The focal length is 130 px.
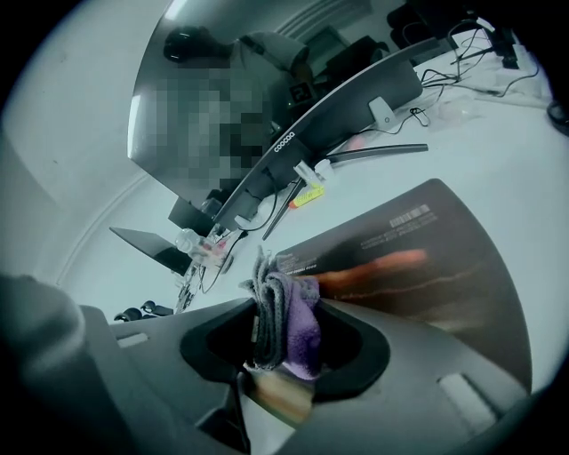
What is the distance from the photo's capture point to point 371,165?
17.0 centimetres

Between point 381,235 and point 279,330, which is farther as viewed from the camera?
point 381,235

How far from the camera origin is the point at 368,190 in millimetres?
150

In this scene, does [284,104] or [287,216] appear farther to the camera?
[287,216]

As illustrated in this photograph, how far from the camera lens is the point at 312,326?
80mm

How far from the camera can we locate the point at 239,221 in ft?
1.76

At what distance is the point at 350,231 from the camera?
0.448 feet

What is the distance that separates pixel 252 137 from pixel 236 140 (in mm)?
32

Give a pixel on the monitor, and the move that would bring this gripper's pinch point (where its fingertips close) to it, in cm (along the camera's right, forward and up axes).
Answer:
(283, 145), offset (0.5, 9.5, 19.3)

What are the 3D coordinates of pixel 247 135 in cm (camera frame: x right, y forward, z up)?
(-6.4, 19.9, 16.2)

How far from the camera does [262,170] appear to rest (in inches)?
9.76

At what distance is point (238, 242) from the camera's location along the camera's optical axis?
484 mm

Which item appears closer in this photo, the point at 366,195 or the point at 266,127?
the point at 366,195

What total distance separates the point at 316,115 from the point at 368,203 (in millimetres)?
148

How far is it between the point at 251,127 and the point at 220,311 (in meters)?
0.25

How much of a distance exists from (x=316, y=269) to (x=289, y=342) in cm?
8.2

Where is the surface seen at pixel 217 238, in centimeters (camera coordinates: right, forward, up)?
(-44.3, 83.1, -5.9)

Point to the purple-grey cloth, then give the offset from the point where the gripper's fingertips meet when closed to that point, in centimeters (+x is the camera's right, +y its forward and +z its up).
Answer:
[298,319], offset (1.7, -2.4, -0.9)

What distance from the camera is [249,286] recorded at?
4.02 inches
